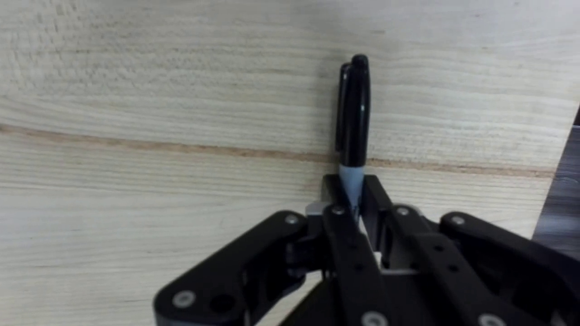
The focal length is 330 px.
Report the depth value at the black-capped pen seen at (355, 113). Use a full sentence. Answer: The estimated depth of the black-capped pen seen at (355, 113) from the camera is 5.8in.
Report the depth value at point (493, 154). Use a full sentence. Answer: The estimated depth of point (493, 154) from the camera is 7.1in.
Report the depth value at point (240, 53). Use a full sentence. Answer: The estimated depth of point (240, 53) from the camera is 5.9in.
